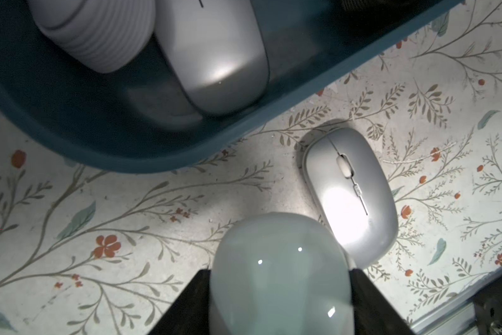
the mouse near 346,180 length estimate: 0.104 m.
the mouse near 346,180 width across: 0.056 m.
